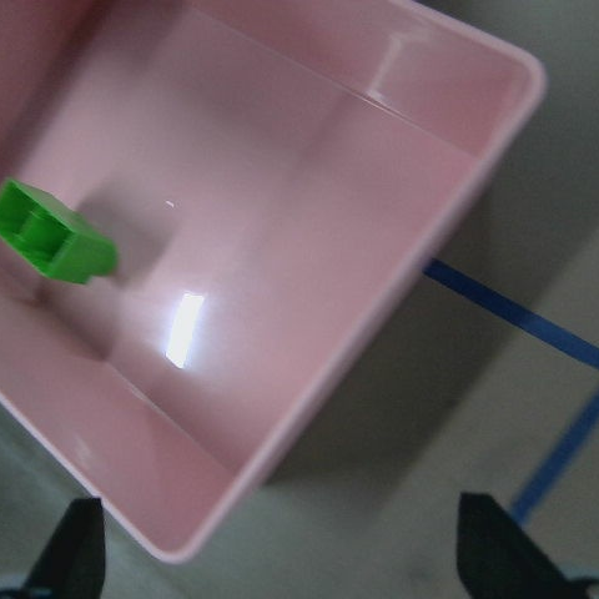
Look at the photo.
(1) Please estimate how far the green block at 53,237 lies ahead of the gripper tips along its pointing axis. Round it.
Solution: Approx. 0.20 metres
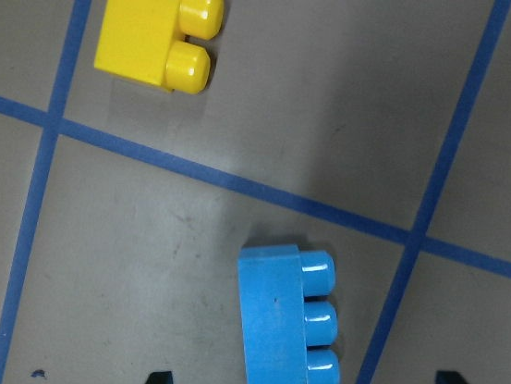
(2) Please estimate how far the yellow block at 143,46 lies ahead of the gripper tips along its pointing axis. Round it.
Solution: Approx. 0.08 metres
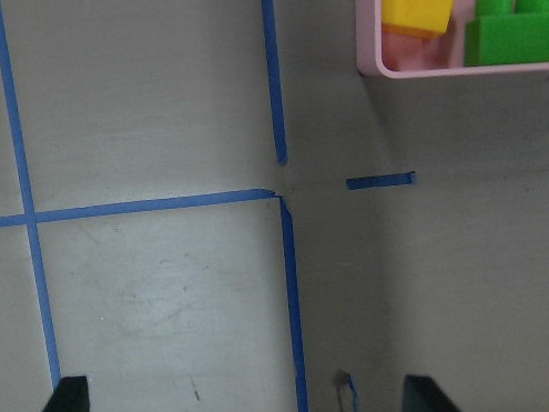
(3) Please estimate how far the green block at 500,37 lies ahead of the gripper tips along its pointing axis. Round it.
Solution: Approx. 0.27 metres
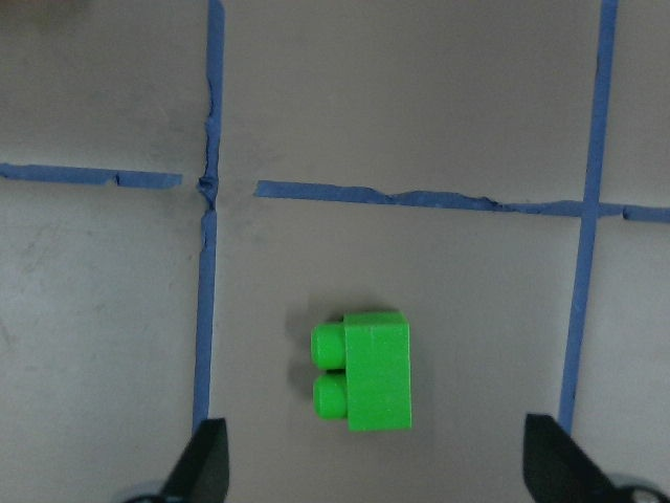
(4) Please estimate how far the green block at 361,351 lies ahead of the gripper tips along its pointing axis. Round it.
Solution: Approx. 0.12 metres
